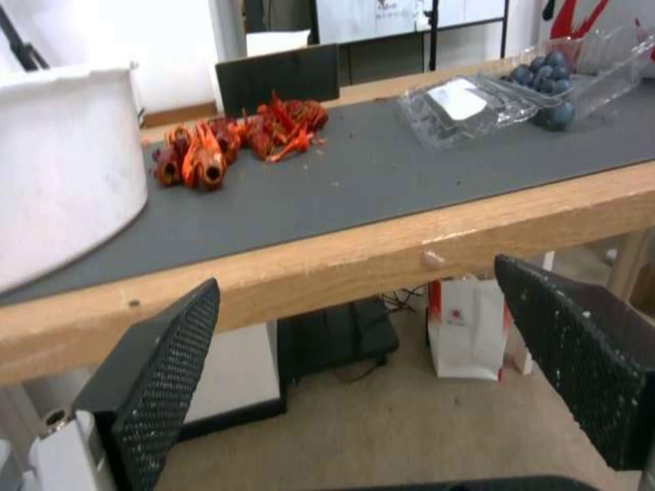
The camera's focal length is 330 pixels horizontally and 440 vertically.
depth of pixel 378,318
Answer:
around 130.0 centimeters
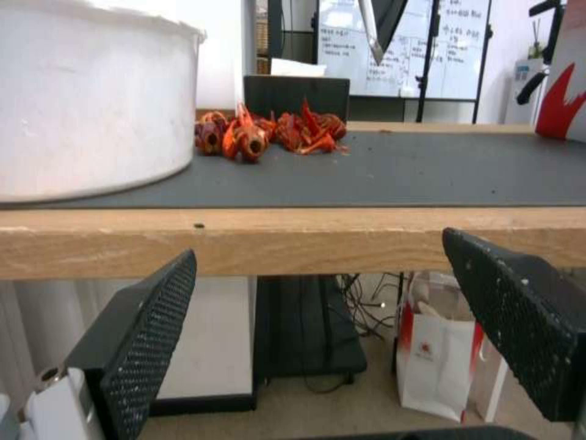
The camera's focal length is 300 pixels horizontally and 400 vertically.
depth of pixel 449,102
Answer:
around 281.3 centimeters
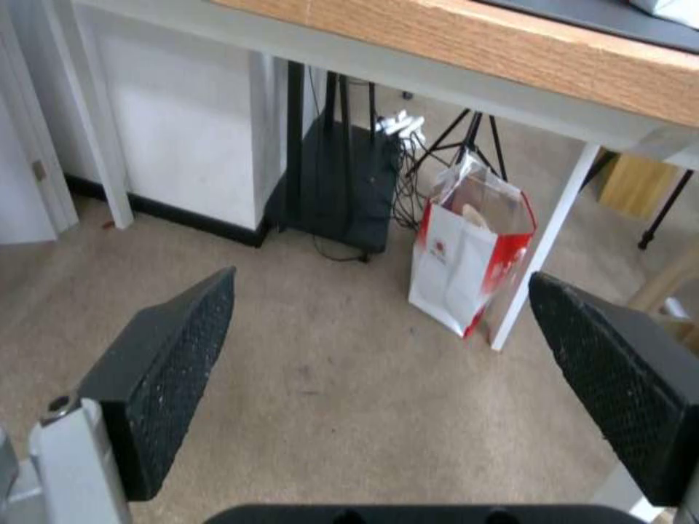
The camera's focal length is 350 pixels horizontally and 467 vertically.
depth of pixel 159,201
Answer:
around 122.4 centimeters
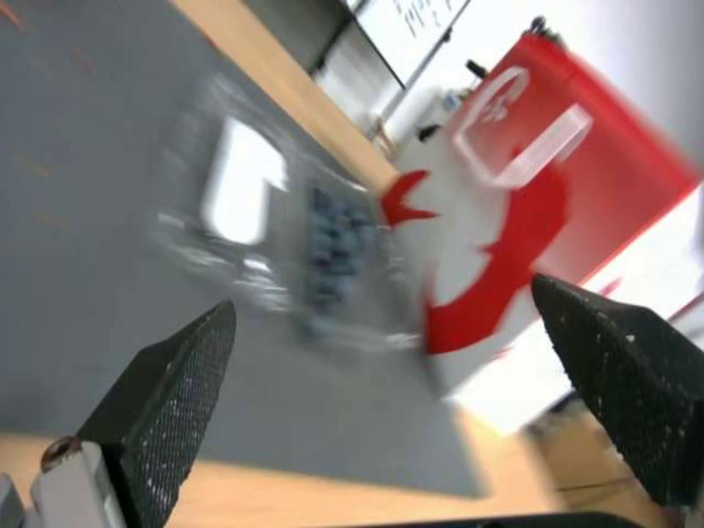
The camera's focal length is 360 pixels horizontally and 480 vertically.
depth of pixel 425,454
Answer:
around 32.1 centimeters
